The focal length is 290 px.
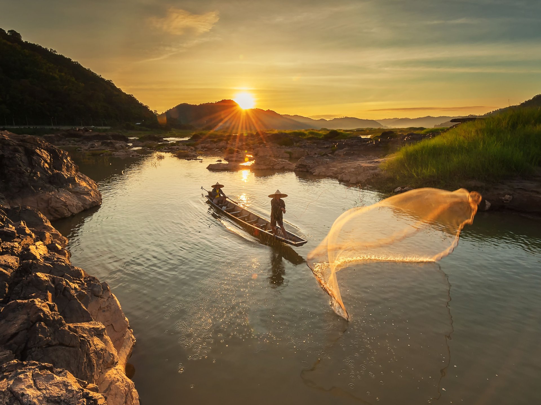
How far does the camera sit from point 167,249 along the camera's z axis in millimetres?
14570

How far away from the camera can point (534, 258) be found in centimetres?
1357

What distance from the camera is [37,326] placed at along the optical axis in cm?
509

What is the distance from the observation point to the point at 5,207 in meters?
12.7

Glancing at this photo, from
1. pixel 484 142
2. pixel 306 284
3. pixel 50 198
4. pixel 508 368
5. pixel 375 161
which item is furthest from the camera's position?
pixel 375 161

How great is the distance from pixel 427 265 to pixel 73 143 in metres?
81.8

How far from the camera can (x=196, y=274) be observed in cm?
1218

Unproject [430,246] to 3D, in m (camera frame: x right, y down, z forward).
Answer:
(7.98, 2.21, 14.43)

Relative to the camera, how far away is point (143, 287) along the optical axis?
11117 millimetres

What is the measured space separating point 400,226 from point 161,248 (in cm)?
1357

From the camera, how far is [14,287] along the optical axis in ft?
20.2

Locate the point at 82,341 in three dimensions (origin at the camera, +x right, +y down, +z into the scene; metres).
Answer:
(-3.58, 2.65, 5.50)

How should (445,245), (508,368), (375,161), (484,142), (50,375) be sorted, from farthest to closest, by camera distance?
(375,161) → (484,142) → (445,245) → (508,368) → (50,375)

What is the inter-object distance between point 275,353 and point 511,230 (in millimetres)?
17147

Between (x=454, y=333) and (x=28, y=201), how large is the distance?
74.7 ft

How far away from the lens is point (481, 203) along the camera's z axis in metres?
20.8

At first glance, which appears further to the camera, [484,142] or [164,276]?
[484,142]

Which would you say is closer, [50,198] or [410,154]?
[50,198]

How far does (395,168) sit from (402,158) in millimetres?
1191

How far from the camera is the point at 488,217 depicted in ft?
63.9

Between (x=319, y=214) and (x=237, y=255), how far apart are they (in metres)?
8.20

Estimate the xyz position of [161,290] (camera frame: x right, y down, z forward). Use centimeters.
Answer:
(-411, 334, 1090)
